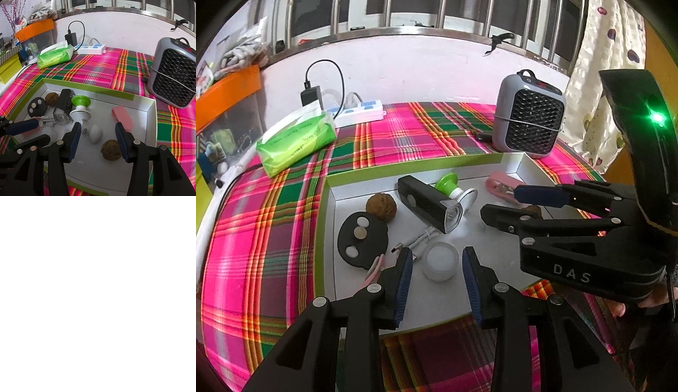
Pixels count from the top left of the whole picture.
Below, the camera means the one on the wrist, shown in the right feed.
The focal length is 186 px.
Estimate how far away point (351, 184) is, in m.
0.173
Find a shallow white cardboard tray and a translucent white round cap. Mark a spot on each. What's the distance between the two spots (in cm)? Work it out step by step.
Shallow white cardboard tray: at (330, 193), depth: about 16.4 cm
Translucent white round cap: at (439, 261), depth: about 13.2 cm
Difference in the image plane: about 12.1 cm
Depth difference = 16.4 - 13.2 = 3.2 cm
Total distance = sqrt(difference in the image plane^2 + depth difference^2) = sqrt(12.1^2 + 3.2^2) = 12.5 cm
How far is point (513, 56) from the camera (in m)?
0.394
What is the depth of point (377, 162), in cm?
22.9
